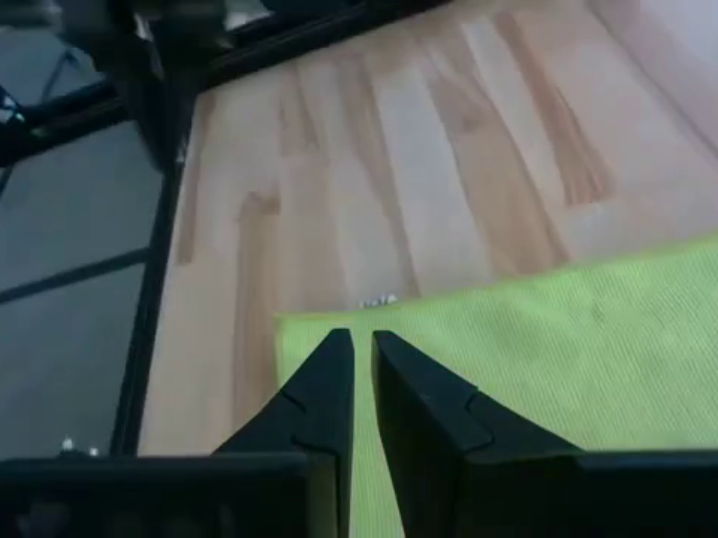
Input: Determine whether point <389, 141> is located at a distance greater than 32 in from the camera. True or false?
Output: false
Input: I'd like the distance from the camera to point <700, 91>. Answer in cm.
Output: 32.9 cm
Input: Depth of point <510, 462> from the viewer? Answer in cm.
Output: 5.4 cm
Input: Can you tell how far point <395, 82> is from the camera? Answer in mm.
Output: 426 mm
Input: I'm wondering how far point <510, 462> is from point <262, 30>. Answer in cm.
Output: 54.7 cm
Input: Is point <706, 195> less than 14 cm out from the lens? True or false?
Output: false
